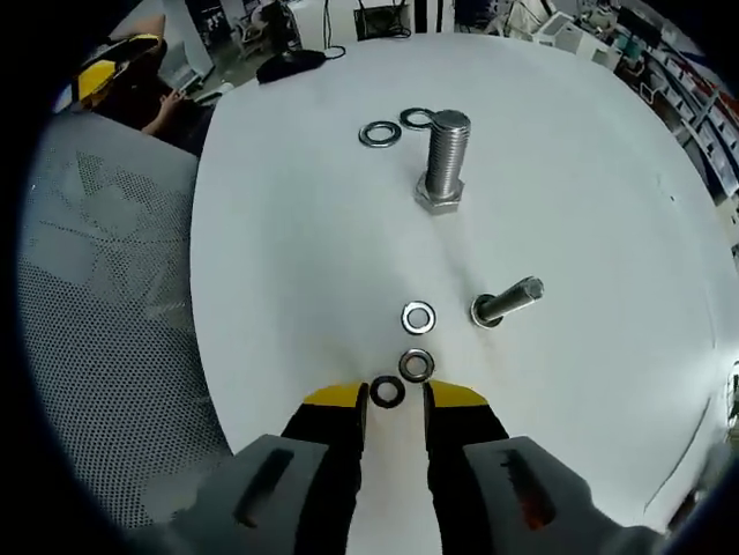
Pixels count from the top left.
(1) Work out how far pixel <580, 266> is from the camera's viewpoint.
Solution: 12.9 centimetres
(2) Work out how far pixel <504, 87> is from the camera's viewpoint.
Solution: 20.5 centimetres
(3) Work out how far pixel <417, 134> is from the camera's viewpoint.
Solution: 17.4 centimetres
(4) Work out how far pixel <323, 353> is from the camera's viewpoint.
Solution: 12.6 centimetres
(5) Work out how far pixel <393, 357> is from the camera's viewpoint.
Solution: 12.2 centimetres
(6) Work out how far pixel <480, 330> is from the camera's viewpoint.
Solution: 12.3 centimetres
